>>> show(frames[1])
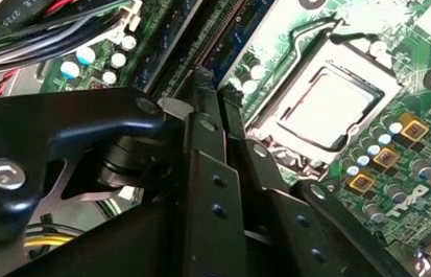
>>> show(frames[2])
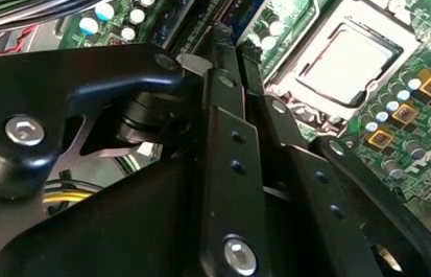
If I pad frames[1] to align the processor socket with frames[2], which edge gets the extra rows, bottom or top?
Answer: bottom
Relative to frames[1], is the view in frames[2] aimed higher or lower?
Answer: lower
